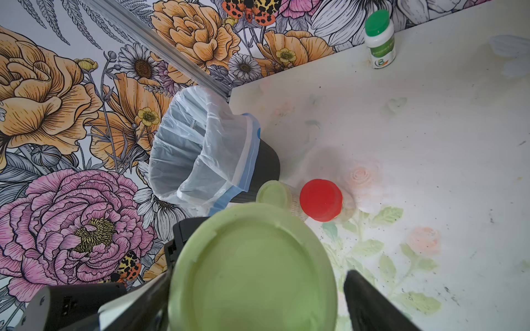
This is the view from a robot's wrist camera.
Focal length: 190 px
> How far back from the lens is the green-lidded jar at (272,192), in centimeters? No need to be exact. Digits only.
38
> the red-lidded jar at (321,199) less than 38 centimeters from the end effector fingertips
True or false?
True.
> Is the green-lidded jar at (272,192) right of the gripper or left of it?
right
